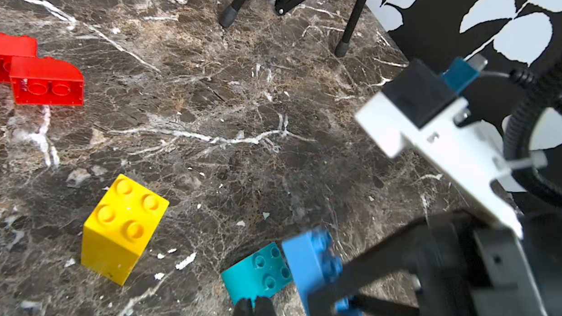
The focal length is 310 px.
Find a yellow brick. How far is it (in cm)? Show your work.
Pixel: (121, 224)
Endpoints: (91, 213), (146, 244)
Apparent span = √((146 - 91)² + (244 - 213)²) = 63 px
Real span ≈ 3.1 cm
Depth = focal length · real span / apparent span = 310 · 3.1 / 63 = 15.3 cm
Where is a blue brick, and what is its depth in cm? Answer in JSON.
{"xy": [257, 277], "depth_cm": 23.5}
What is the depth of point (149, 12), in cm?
36.1
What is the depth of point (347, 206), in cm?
34.2
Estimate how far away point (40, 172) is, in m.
0.224
